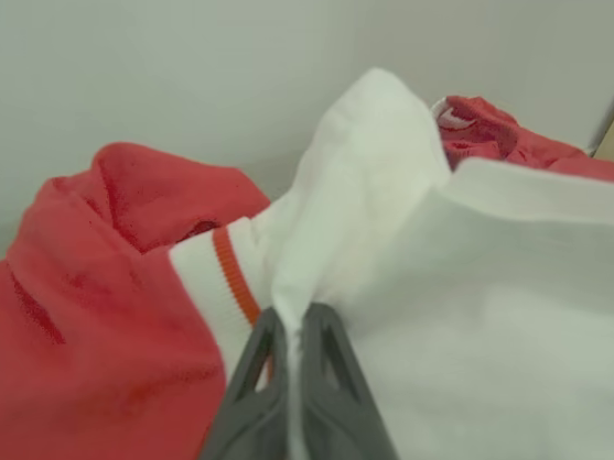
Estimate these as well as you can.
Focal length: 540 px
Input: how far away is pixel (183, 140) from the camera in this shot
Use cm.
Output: about 54 cm
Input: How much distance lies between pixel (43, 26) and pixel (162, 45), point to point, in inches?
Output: about 4 in
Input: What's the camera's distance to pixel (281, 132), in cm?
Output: about 63 cm
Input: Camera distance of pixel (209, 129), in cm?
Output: about 55 cm
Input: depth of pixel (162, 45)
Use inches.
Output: about 19 in
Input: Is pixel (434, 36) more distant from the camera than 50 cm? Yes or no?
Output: yes
